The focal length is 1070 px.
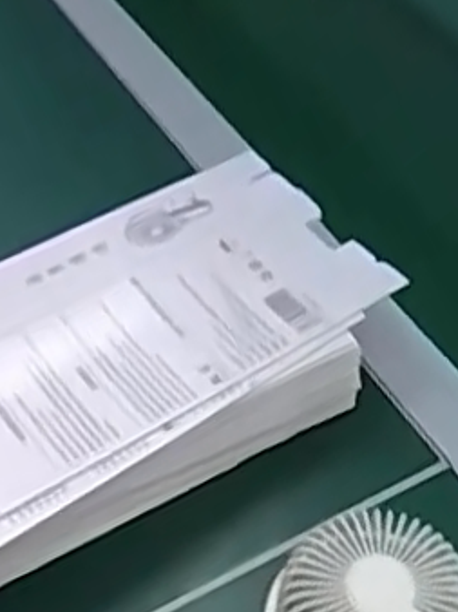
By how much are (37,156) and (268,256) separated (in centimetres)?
97.7

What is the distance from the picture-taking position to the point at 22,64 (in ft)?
4.23

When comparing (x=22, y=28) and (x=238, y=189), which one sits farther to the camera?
(x=22, y=28)

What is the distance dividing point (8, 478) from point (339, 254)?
8.12 inches

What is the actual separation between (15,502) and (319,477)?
0.15m

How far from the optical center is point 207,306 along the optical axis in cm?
53.7

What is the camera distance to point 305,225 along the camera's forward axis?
577 mm

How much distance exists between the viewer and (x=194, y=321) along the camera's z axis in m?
0.53

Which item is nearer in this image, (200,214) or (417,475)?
(417,475)

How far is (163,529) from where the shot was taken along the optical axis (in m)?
0.53

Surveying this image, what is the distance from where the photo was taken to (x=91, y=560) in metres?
0.52

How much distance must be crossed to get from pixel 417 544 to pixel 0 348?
219 mm

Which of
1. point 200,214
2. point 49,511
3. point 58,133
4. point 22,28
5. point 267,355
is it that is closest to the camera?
point 49,511

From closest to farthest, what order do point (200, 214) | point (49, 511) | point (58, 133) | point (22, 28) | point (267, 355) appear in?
point (49, 511)
point (267, 355)
point (200, 214)
point (22, 28)
point (58, 133)

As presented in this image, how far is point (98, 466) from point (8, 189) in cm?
107.4

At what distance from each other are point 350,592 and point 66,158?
1150 mm

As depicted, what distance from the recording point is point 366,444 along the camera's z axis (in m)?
0.54

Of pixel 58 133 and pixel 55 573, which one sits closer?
pixel 55 573

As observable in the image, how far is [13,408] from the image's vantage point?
50.9cm

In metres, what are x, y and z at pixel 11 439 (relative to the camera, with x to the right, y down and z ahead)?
(-0.097, 0.060, 0.494)

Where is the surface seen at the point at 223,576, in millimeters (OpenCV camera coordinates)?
(-2, 124, 498)

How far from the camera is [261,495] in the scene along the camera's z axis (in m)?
0.53

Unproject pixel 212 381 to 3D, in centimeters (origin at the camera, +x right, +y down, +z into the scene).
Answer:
(-0.7, 3.5, 50.6)
